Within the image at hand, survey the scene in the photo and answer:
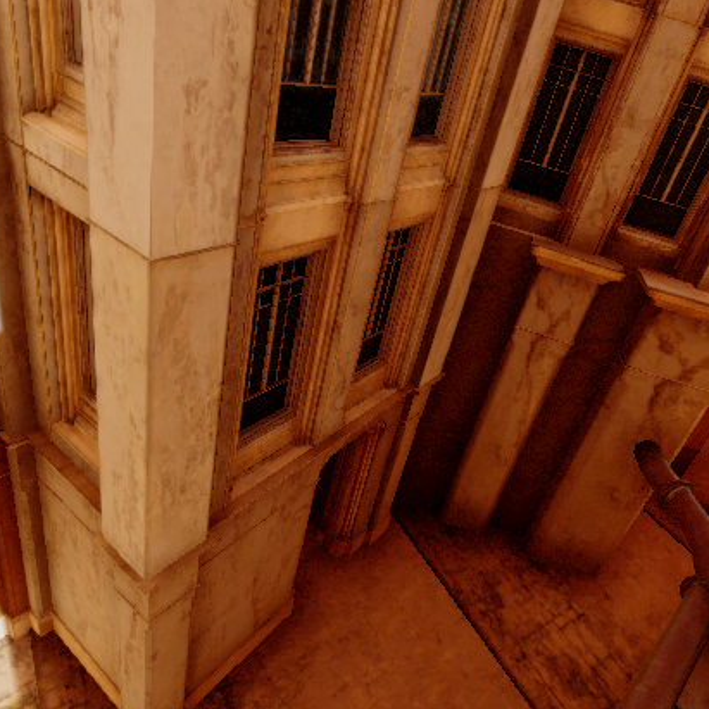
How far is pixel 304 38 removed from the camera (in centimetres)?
514

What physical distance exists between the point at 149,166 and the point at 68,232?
9.23ft

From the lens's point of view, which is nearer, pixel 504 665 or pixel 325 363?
pixel 325 363

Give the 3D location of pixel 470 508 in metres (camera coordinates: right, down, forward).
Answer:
(2.86, 3.68, 13.31)

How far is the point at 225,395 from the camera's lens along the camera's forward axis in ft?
20.5

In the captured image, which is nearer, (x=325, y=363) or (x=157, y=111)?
(x=157, y=111)

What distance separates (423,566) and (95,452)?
800 cm

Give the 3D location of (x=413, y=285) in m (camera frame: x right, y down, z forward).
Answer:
(1.00, -1.14, 8.92)

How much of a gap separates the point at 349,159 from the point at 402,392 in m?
4.94

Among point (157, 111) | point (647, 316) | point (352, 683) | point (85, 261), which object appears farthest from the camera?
point (352, 683)

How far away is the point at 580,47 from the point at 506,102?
2.36 m

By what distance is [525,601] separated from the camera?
40.5 ft

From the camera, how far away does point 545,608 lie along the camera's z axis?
12260mm

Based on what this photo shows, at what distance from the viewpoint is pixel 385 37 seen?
5.44 meters

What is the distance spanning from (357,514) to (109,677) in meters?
4.90

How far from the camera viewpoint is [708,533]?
8.92 meters

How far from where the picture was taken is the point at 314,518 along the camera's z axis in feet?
43.0

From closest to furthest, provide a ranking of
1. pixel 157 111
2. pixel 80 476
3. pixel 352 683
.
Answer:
pixel 157 111 < pixel 80 476 < pixel 352 683

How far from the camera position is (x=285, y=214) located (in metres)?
5.72

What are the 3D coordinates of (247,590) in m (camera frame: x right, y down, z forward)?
(-1.63, 3.74, 9.30)

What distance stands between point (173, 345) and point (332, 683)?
8.15 meters

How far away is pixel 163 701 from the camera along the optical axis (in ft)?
27.8
